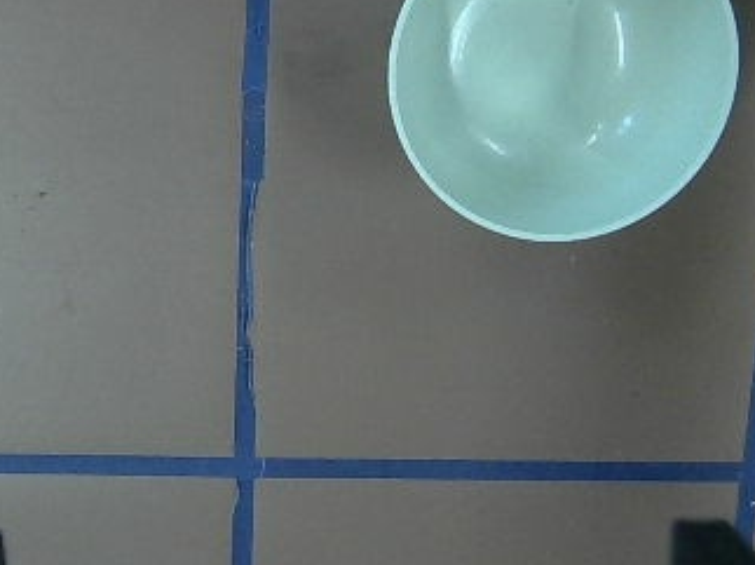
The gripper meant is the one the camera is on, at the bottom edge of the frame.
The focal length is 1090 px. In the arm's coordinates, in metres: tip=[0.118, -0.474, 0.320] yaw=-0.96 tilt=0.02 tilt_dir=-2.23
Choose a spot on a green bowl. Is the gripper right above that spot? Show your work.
Green bowl: pixel (561, 69)
Going straight down, the gripper lands at: (274, 189)
Offset right in the image ~ 0.125 m
Offset up in the image ~ 0.051 m
Image right, in the arm's axes = (cos(yaw), sin(yaw)) = (cos(-0.96), sin(-0.96)) = (0.574, -0.819)
Image up, in the arm's axes = (-sin(yaw), cos(yaw)) = (0.819, 0.574)
Move = offset right * image right + offset up * image up = 0.125 * (0.574, -0.819) + 0.051 * (0.819, 0.574) = (0.114, -0.073) m
New position = tip + move = (0.118, -0.474) + (0.114, -0.073) = (0.232, -0.547) m
Distance to move = sqrt(0.114**2 + (-0.073)**2) = 0.135 m
Lined up (within 0.02 m)? 0.135 >= 0.02, so no
